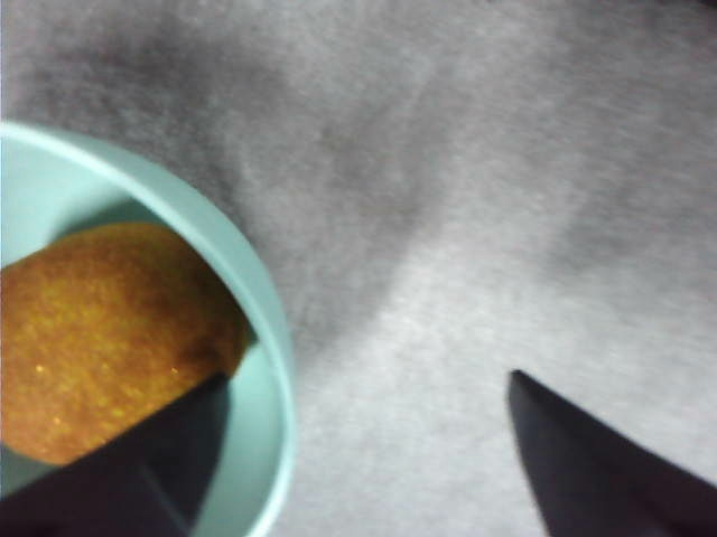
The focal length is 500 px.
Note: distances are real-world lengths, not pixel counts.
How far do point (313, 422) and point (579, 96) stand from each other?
12.8cm

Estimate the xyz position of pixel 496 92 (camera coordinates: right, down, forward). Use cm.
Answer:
(3.4, -4.6, 13.3)

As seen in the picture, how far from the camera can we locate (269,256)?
152mm

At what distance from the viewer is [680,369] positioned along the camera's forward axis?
0.156 metres

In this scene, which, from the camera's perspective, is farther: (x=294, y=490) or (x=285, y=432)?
(x=294, y=490)

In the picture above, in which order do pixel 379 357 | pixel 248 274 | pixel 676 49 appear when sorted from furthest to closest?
pixel 379 357, pixel 676 49, pixel 248 274

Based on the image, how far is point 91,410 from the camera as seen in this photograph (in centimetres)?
11.8

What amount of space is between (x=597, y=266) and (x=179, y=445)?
0.119 metres

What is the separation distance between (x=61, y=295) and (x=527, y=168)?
120 millimetres

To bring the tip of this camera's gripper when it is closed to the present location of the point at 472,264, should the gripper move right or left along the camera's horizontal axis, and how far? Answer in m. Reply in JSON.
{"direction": "right", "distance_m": 0.030}

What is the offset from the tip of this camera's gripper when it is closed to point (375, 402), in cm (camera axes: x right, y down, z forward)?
(0.2, 1.5, 4.4)

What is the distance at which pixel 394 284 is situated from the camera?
153 millimetres

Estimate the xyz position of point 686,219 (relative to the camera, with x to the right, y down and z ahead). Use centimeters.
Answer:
(8.8, -1.3, 14.1)

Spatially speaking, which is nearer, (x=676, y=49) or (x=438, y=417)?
(x=676, y=49)

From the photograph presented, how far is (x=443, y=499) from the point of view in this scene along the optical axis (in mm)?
179

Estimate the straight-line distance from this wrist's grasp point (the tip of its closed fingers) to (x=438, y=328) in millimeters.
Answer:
41

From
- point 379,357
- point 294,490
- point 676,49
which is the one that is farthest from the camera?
point 294,490

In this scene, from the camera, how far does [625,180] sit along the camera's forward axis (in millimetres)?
138

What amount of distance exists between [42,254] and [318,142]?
0.074 metres

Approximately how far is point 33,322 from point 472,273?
112mm

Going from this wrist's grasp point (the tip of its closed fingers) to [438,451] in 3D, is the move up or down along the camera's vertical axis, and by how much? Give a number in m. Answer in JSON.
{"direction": "down", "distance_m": 0.033}

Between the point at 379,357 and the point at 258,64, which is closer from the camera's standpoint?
the point at 258,64

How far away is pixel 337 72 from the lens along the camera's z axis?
13.3 centimetres

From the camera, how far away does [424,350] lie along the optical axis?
160mm

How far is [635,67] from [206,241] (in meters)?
0.114

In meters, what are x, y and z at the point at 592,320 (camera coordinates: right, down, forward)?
(0.067, 0.016, 0.153)

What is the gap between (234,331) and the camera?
5.22 inches
